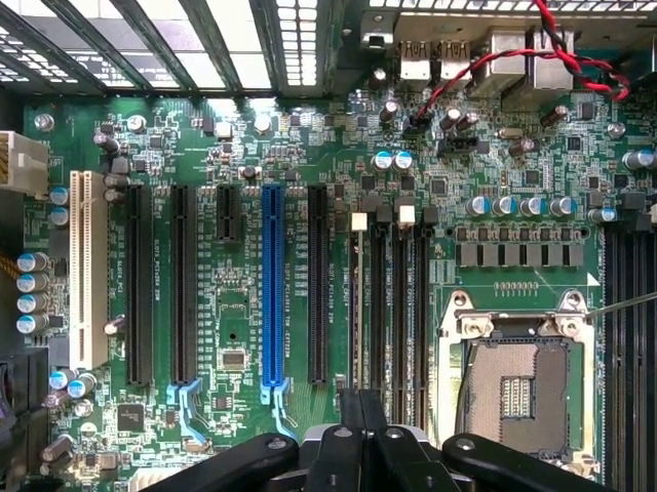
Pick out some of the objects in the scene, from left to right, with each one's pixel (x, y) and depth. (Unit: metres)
green motherboard: [263, 260]; 0.180 m
red and black cable: [572, 63]; 0.090 m

